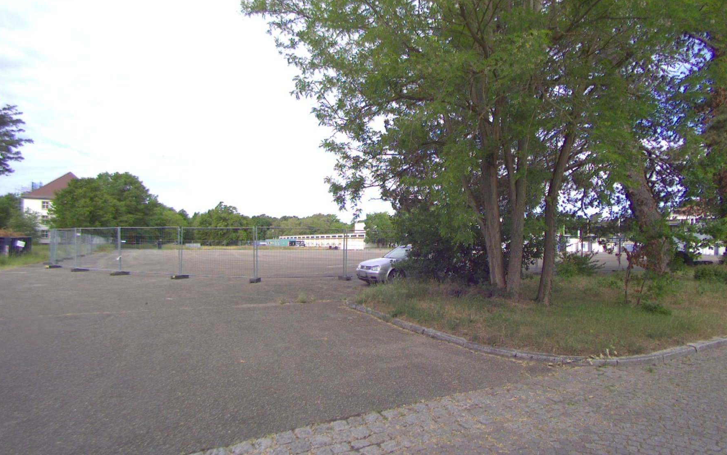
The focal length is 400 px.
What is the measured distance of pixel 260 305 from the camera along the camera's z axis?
929 cm

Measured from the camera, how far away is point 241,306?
9.20 m

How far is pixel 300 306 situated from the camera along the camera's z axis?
364 inches

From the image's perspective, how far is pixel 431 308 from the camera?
7.82m

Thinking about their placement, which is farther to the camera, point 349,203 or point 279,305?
point 349,203

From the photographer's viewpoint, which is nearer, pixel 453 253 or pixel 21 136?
pixel 453 253

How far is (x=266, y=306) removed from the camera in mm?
9186

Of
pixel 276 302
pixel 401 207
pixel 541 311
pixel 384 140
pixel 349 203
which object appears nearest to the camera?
pixel 384 140

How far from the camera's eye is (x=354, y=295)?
34.8 feet

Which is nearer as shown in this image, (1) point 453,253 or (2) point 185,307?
(2) point 185,307

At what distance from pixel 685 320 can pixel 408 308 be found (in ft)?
16.1

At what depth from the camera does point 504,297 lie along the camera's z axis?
28.9 ft

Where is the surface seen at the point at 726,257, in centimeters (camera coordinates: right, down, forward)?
(1194, 95, 1311)

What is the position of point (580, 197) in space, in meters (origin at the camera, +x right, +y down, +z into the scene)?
(10.30, -1.38, 19.09)

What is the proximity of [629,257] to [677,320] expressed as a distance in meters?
1.92

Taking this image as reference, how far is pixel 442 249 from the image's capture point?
10.5 metres

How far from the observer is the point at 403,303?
26.7 ft

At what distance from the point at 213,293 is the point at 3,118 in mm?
86924

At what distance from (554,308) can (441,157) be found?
434 centimetres

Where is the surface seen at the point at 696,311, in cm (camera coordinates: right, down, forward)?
(662, 161, 790)

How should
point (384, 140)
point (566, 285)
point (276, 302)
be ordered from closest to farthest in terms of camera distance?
1. point (384, 140)
2. point (276, 302)
3. point (566, 285)

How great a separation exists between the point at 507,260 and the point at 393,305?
289 centimetres

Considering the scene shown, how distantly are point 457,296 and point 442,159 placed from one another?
188 inches
